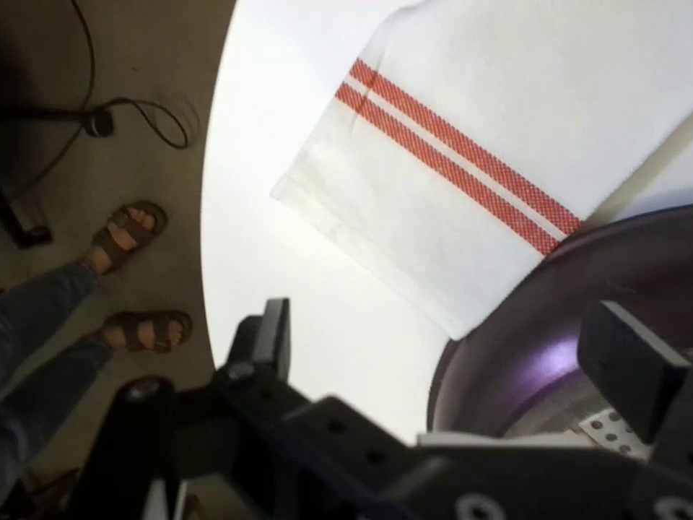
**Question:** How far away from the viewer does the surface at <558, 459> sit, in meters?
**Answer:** Maybe 0.095 meters.

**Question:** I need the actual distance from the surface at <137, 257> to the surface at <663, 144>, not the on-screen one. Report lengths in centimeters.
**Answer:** roughly 138.4 centimeters

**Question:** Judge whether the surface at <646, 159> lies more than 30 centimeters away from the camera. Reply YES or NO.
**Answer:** NO

